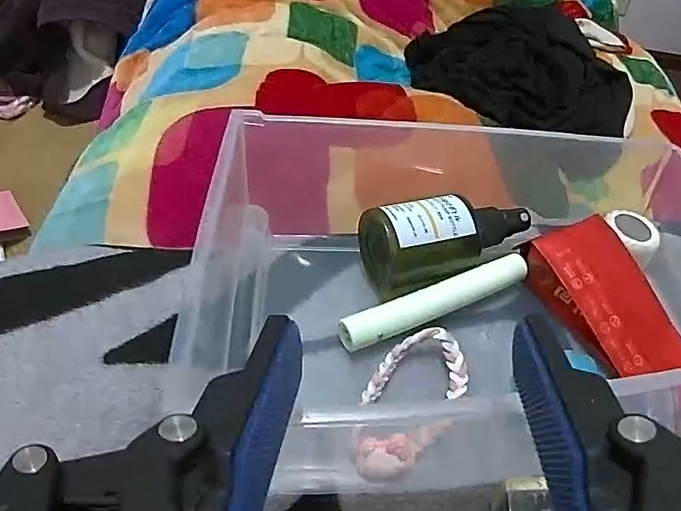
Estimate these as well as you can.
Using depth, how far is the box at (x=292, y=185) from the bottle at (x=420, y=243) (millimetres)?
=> ~76mm
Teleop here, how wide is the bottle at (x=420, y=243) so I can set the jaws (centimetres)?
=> ~3.9cm
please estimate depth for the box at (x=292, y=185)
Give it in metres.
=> ~0.269m
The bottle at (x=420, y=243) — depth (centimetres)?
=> ~24.4cm
